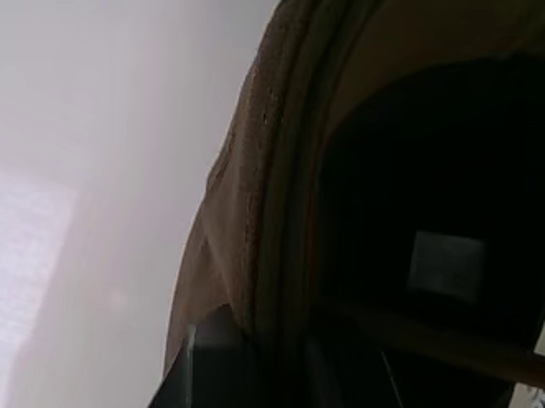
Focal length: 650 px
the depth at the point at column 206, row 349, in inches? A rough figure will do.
Its depth is about 3 in.
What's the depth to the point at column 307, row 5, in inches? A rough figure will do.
Close to 3 in.
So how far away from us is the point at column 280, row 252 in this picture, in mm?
81 mm.
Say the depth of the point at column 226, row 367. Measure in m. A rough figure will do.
Close to 0.07 m.
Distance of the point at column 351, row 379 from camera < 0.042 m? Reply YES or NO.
NO.
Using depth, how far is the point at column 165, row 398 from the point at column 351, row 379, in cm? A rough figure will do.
My estimate is 2 cm.
